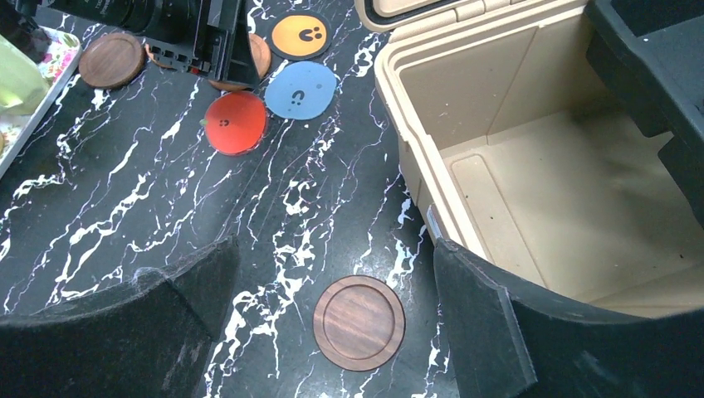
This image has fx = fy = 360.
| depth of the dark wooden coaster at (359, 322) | 34.8 centimeters |
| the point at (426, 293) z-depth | 35.6 centimeters |
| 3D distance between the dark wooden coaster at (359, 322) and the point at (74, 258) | 33.0 centimeters |
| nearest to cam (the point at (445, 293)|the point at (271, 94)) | the point at (445, 293) |
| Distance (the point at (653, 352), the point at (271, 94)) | 45.2 centimeters |
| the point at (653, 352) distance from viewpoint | 4.6 centimeters |
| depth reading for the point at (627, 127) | 38.3 centimeters |
